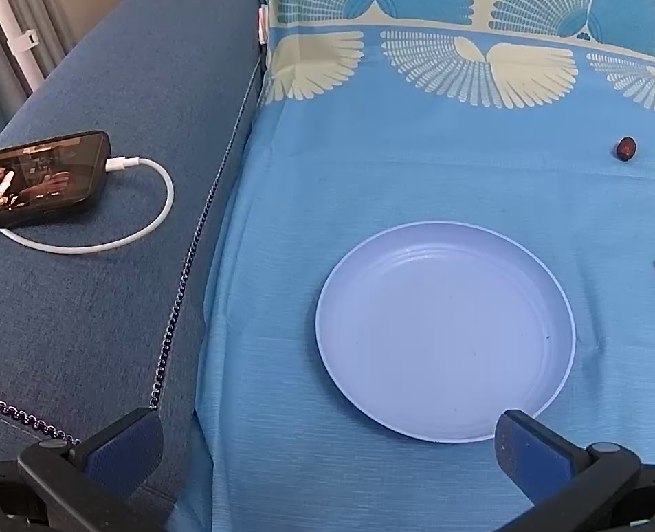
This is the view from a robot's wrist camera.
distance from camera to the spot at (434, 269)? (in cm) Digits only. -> 42.0
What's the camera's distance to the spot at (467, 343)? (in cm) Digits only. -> 37.7
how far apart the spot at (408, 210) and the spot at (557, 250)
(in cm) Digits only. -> 14.5
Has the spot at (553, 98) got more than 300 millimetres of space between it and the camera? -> yes
